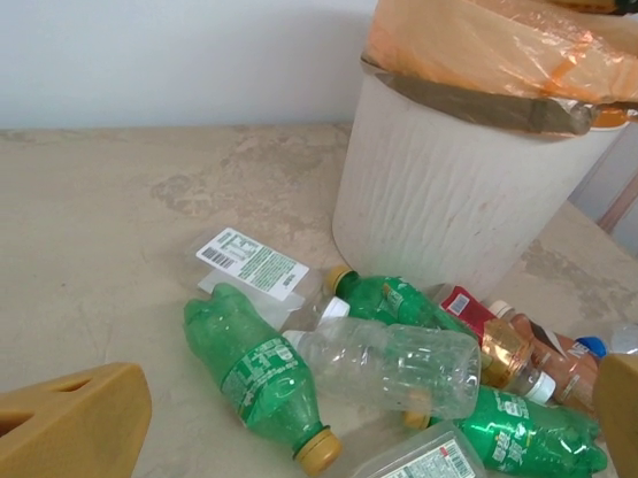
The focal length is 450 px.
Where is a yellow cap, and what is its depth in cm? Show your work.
Location: (317, 454)
Edges: (308, 441), (330, 465)
Size in pixels = √((330 - 308)² + (465 - 441)²) = 33 px
True size ≈ 2.1 cm
Depth = focal length · true size / size in pixels = 450 · 2.1 / 33 = 28.6 cm
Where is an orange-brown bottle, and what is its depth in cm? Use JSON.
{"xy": [560, 356], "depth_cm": 42.2}
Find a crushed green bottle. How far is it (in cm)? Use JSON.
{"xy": [386, 299], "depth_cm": 40.7}
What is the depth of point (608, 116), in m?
0.348
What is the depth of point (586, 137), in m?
0.351
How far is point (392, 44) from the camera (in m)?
0.366
